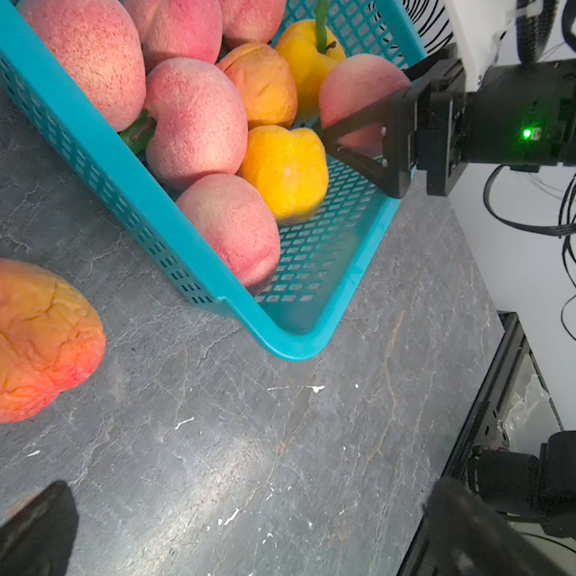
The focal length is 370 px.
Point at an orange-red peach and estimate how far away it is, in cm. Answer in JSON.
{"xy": [222, 205], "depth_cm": 22.0}
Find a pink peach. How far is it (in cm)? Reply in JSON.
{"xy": [83, 25], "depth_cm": 18.9}
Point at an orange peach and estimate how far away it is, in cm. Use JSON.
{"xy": [12, 331], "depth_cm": 15.6}
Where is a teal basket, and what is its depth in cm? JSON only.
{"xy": [292, 315], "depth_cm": 21.9}
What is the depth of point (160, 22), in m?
0.245
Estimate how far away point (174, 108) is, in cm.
22.6
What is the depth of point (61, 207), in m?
0.239
